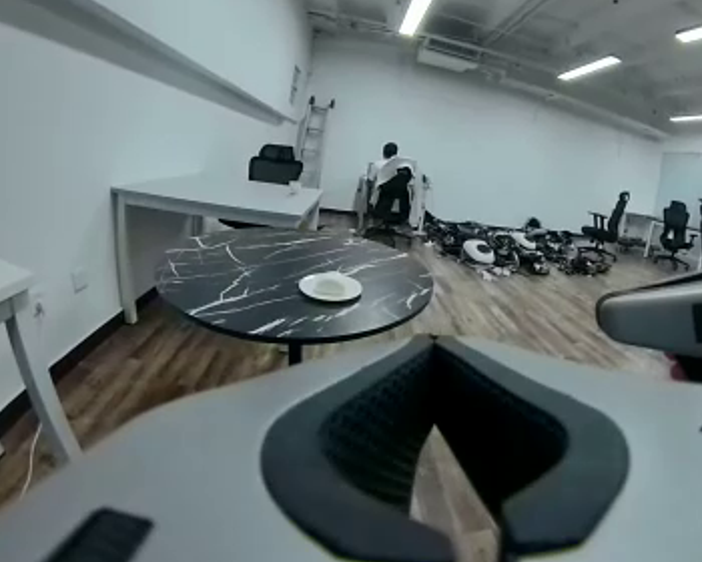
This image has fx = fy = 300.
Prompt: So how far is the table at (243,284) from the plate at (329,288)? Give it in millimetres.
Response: 207 mm

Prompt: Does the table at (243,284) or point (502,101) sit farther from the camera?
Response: point (502,101)

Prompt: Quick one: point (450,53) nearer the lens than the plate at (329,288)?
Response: no

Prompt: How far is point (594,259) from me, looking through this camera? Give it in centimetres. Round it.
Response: 334 cm

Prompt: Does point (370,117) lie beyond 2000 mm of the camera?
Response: yes

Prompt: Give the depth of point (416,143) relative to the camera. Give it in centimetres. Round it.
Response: 453 cm

